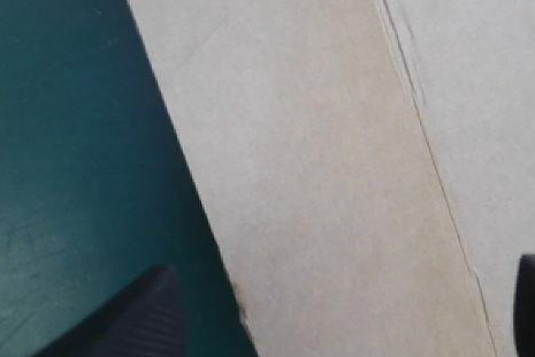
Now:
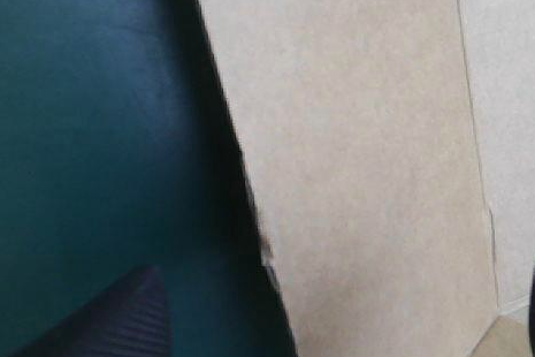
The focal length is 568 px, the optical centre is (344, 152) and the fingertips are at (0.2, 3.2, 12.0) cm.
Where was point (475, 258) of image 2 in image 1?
[460, 317]
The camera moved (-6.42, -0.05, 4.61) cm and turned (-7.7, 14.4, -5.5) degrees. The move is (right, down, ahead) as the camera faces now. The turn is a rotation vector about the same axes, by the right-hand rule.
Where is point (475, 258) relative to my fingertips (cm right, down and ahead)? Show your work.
In image 1: (460, 317)
Lens distortion: small
Without the rotation = (460, 317) rotated by (7.7, -14.4, 5.5) degrees = (302, 238)
Shift in x = 302 - 475 = -173 px
Pixels from centre = 302 - 344 = -42 px
Depth = (focal length × move right - pixels from centre × move ahead) / shift = (568 × (-6.42) - (-42) × 4.61) / (-173) = (-3646.56 - (-193.62)) / (-173) = -3452.94 / (-173) = 20.0 cm
Right of the camera = (x - centre x) × depth / focal length = (475 - 344) × 20.0 / 568 = 4.6 cm
Down from the camera = (y - centre y) × depth / focal length = (258 - 152) × 20.0 / 568 = 3.7 cm
From the fingertips = (right, down, depth) - fingertips = (4.6, 3.7, 20.0) - (0.2, 3.2, 12.0) = (4.4, 0.5, 8.0) cm
Is that point where the fingertips would close? no
